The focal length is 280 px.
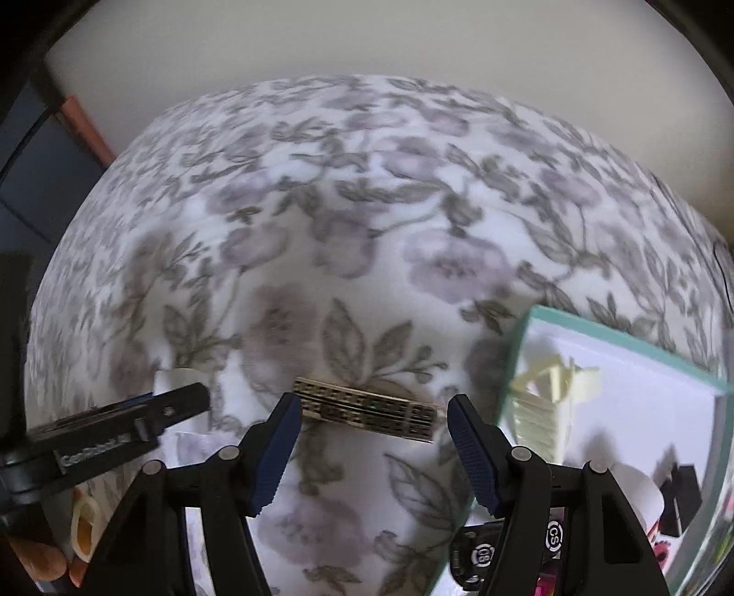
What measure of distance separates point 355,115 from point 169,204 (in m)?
0.24

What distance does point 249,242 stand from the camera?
0.679ft

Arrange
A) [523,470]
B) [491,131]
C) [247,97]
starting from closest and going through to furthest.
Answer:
[523,470]
[491,131]
[247,97]

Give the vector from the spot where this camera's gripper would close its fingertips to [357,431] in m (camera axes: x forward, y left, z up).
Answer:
(0.025, 0.010, -0.025)

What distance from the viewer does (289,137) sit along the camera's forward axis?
9.99 inches

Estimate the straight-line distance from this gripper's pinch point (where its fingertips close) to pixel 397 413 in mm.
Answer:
27

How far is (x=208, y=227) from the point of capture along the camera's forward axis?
22.1cm

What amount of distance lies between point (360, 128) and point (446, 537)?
35.3cm

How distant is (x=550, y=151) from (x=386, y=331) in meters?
0.26

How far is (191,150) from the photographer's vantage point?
0.29 meters

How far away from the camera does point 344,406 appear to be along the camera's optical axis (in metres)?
0.15

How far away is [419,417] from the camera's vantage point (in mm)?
148

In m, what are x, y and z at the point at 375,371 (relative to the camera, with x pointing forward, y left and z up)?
(0.164, -0.002, -0.028)

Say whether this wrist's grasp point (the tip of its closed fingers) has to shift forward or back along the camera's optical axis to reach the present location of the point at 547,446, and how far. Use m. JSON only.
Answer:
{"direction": "back", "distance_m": 0.022}

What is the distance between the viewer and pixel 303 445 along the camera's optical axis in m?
0.15

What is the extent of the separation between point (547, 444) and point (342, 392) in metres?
0.11

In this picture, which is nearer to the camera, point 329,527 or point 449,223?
point 329,527

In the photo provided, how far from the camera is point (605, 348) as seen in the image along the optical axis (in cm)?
14.0

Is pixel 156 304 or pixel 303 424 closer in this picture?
pixel 303 424

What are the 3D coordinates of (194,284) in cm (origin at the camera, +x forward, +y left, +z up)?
(20.1, 14.8, 3.2)

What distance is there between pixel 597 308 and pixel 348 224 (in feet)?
0.65

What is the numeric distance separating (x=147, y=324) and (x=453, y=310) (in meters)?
0.25

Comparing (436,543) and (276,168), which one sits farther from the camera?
(276,168)

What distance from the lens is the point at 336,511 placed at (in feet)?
0.46

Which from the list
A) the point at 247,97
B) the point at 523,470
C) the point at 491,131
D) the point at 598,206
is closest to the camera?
the point at 523,470

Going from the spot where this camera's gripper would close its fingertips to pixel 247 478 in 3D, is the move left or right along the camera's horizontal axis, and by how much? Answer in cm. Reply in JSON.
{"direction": "left", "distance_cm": 3.7}

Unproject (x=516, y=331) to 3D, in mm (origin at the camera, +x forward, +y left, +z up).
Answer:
(157, -88, -5)
